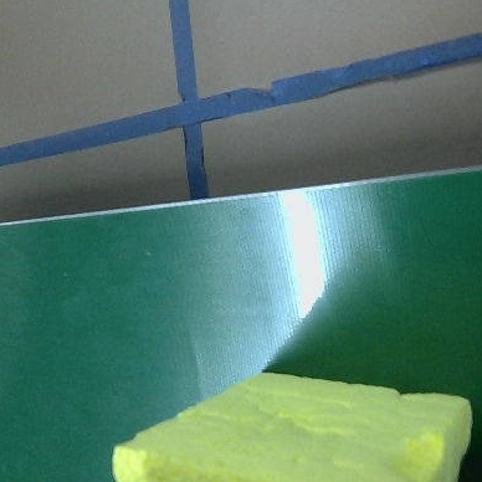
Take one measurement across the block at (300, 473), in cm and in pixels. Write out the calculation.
True size ~ 7.4 cm
Edge pixels: (113, 473), (457, 473)
Apparent size = 457 - 113 = 344 px
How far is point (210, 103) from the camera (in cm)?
24.3
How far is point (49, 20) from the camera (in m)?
0.28
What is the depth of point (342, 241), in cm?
14.5
